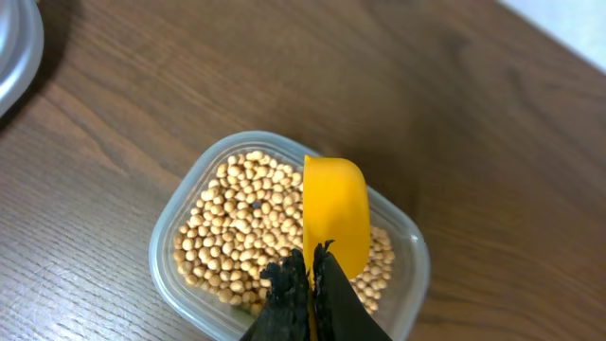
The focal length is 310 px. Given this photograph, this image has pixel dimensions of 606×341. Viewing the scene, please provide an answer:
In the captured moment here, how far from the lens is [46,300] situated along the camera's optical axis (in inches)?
8.50

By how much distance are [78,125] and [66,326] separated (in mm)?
147

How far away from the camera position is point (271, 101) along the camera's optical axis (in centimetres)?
26.8

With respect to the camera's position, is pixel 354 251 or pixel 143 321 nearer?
pixel 354 251

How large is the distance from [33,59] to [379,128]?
10.95 inches

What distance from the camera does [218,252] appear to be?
0.187m

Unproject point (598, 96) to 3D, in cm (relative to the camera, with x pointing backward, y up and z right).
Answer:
(-34.1, 8.1, 33.4)

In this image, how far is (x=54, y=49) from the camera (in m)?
0.241

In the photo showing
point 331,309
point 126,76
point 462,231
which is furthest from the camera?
point 462,231

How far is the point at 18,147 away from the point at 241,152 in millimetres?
177

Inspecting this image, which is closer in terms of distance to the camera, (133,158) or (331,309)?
(331,309)

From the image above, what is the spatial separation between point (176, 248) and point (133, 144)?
109mm

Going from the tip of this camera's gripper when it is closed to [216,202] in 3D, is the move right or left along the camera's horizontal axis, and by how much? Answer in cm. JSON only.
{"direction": "left", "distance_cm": 5.1}

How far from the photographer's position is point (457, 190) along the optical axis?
0.289 metres

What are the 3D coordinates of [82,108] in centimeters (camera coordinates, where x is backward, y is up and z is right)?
(-23.9, 4.7, -17.1)

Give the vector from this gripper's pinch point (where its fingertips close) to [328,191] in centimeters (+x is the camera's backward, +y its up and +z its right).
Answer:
(-3.8, 2.5, 1.2)

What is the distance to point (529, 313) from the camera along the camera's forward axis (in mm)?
285

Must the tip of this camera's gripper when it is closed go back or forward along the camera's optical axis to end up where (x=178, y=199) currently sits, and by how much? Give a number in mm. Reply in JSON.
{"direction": "forward", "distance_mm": 79}

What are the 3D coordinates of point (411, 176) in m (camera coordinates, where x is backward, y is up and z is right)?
(-0.282, -0.007, 0.102)

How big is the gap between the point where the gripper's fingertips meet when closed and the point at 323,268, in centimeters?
1.9

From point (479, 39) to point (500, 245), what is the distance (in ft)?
0.695

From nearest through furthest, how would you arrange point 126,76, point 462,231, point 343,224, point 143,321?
point 343,224 → point 143,321 → point 126,76 → point 462,231

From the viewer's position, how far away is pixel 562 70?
1.106 feet

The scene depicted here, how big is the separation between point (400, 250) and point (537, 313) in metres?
0.194

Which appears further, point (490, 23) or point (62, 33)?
point (490, 23)

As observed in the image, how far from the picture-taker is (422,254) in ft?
0.639

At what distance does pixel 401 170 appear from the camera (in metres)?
0.281
